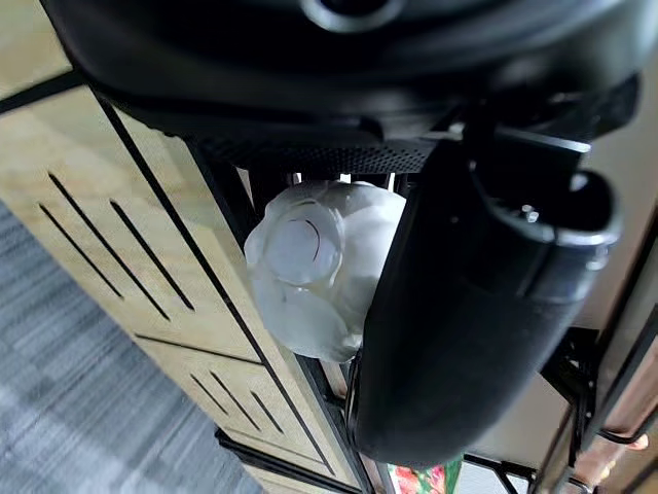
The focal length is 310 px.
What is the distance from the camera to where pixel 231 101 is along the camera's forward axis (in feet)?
0.16

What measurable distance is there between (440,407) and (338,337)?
30mm

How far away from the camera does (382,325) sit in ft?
0.22

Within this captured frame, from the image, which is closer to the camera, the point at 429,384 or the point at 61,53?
the point at 429,384

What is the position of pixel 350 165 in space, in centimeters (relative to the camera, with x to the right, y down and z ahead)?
(0.2, -2.4, 8.1)

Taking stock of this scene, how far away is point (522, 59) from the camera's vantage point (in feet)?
0.13

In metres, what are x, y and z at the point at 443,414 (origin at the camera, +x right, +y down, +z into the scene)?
(0.020, 0.031, 0.064)

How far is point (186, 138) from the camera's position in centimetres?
6.2

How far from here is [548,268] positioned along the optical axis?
44 mm

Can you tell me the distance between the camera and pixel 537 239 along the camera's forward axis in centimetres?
4.3

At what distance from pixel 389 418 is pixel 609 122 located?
0.226 feet

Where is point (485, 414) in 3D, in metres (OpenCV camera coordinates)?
(0.028, 0.030, 0.061)

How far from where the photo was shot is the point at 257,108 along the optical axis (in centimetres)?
5.0

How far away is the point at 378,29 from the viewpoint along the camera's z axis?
0.04 meters

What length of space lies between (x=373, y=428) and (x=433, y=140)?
0.07m

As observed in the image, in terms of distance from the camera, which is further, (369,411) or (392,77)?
(369,411)

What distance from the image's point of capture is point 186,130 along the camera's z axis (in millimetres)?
57

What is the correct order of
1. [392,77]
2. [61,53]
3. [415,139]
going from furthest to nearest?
1. [61,53]
2. [415,139]
3. [392,77]

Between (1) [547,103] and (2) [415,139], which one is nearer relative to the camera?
(1) [547,103]

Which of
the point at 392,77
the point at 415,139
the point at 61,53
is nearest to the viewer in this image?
the point at 392,77

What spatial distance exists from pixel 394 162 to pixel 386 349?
0.151 ft

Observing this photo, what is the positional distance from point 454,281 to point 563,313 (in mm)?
17
